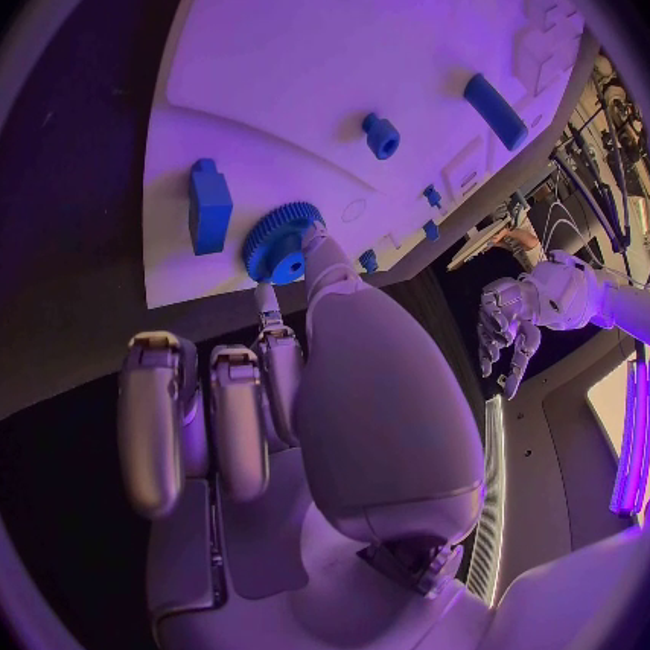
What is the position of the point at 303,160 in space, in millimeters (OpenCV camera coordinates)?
(-10, -66, 89)

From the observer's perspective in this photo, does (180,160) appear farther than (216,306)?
No

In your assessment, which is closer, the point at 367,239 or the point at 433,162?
the point at 433,162

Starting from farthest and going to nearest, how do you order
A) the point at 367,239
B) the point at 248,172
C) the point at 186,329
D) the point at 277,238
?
the point at 367,239 → the point at 186,329 → the point at 277,238 → the point at 248,172

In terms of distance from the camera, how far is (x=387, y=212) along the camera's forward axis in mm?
186

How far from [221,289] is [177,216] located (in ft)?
0.250

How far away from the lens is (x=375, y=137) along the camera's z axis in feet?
0.225

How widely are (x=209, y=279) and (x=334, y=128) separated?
0.109 metres

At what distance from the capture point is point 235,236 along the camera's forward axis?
10.9 centimetres

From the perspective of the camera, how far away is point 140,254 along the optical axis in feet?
0.263

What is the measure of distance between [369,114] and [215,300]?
0.155m

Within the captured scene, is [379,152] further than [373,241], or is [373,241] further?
[373,241]

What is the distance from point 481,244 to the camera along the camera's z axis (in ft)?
4.129

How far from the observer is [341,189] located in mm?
124

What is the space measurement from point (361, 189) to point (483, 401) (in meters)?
3.164

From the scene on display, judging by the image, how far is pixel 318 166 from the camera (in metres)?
0.098

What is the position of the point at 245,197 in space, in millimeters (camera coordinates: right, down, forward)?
(-39, -51, 90)

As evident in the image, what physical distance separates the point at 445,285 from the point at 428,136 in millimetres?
2764

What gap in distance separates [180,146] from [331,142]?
6.2 centimetres

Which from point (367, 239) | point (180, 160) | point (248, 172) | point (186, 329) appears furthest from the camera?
point (367, 239)

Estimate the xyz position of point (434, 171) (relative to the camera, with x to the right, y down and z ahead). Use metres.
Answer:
(0.104, -0.116, 0.156)

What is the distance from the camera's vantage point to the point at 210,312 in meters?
0.172

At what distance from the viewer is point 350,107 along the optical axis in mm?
67
